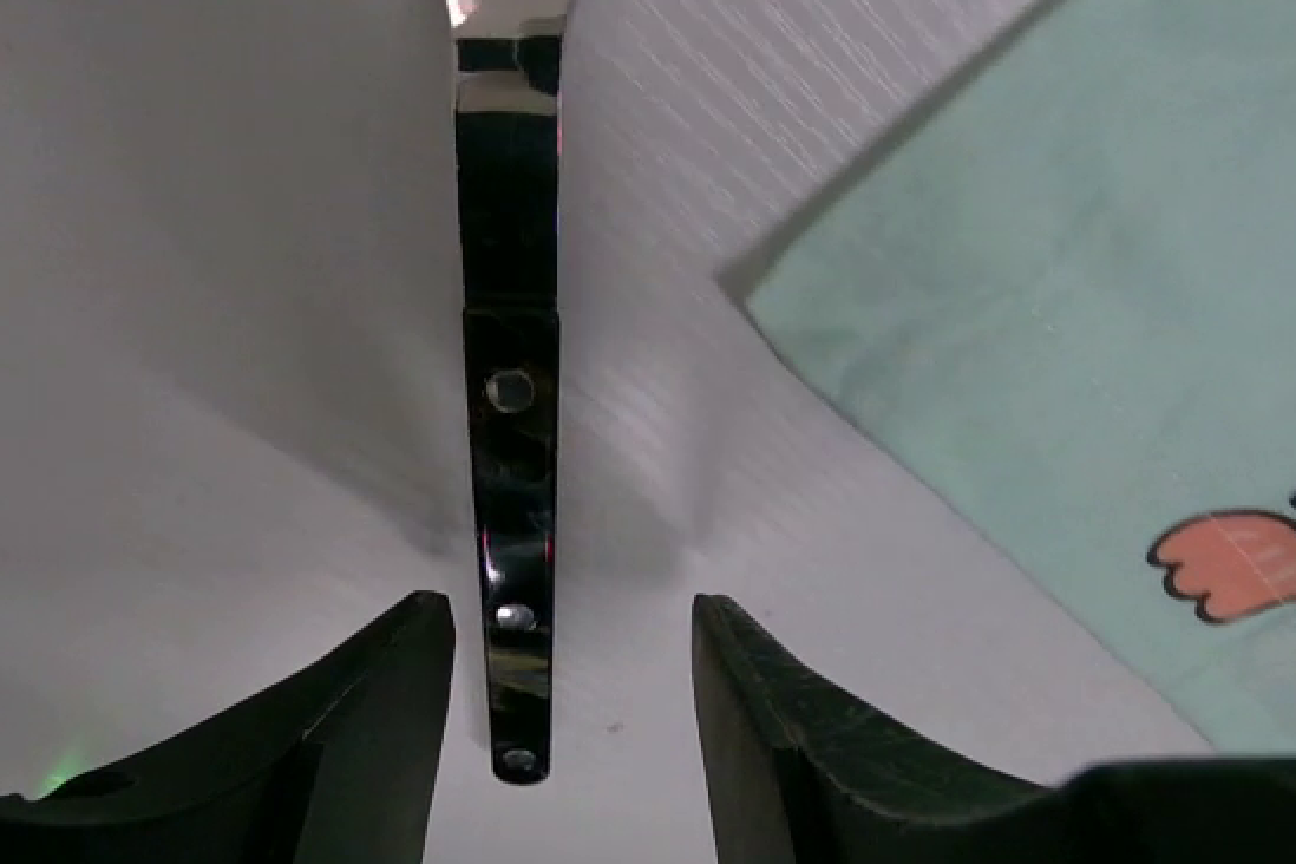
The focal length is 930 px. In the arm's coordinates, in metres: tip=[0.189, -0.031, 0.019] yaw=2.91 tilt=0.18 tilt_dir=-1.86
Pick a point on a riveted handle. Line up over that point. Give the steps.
Riveted handle: at (513, 520)
Where the gripper would land: (565, 601)
Gap right in the picture ≈ -0.007 m
Gap up in the picture ≈ 0.019 m
Picture right, in the arm's axes = (cos(yaw), sin(yaw)) = (cos(2.91), sin(2.91)) = (-0.973, 0.230)
Picture up, in the arm's axes = (-sin(yaw), cos(yaw)) = (-0.230, -0.973)
Move = gap right × picture right + gap up × picture up = -0.007 × (-0.973, 0.230) + 0.019 × (-0.230, -0.973) = (0.002, -0.020) m
Target = tip + move = (0.189, -0.031) + (0.002, -0.020) = (0.191, -0.051) m
Length of the move = √(0.002² + (-0.020)²) = 0.02010 m
Lined up already (within 0.02 m)? 0.02010 ≥ 0.02, so no
